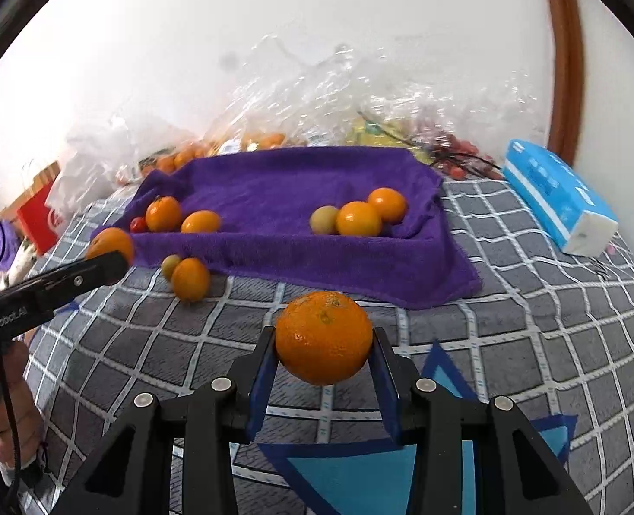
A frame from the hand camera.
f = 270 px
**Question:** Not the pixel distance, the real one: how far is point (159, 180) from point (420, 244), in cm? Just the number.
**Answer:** 33.1

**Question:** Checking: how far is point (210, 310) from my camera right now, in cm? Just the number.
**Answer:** 18.0

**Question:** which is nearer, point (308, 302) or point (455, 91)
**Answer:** point (308, 302)

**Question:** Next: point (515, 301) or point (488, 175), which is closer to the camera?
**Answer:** point (515, 301)

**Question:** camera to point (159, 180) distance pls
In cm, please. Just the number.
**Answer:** 30.6

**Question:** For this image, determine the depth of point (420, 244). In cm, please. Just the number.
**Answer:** 16.0

